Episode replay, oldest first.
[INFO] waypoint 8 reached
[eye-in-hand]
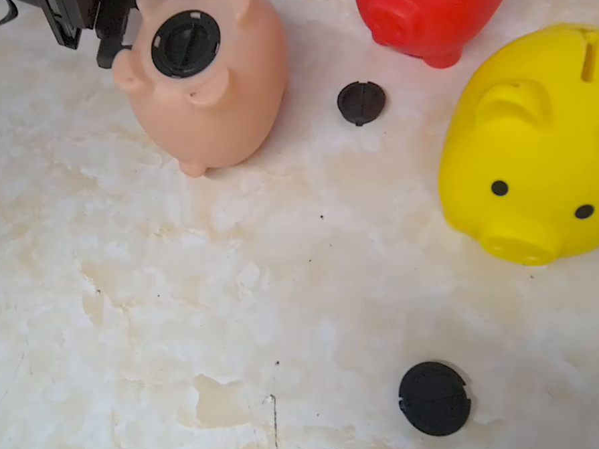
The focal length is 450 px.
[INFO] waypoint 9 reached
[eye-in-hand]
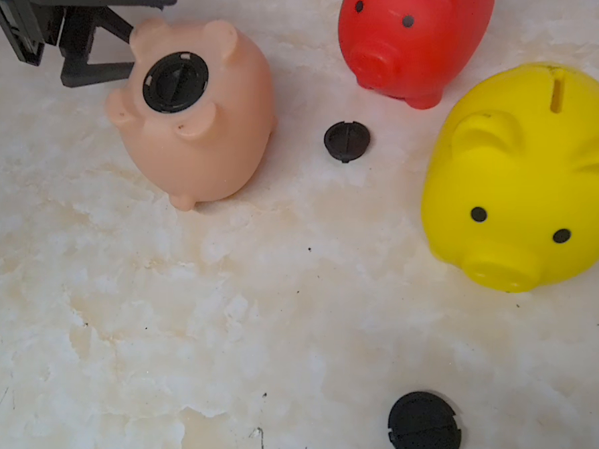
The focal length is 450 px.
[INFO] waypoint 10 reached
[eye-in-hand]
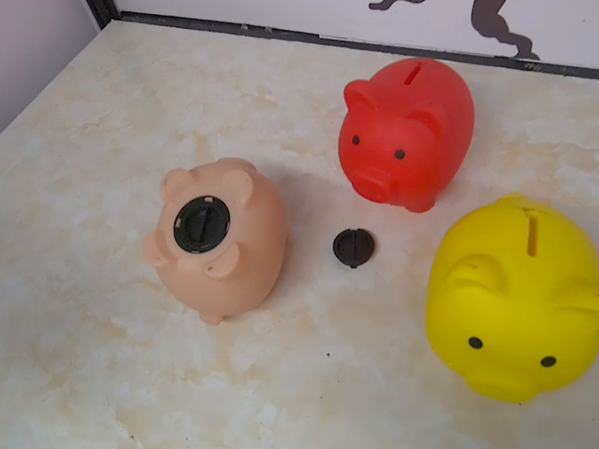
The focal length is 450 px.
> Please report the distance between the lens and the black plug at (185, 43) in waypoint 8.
Estimated at 27.3 cm.
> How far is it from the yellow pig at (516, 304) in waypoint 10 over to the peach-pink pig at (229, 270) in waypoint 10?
The distance is about 17.3 cm.
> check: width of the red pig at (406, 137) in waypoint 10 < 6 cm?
No.
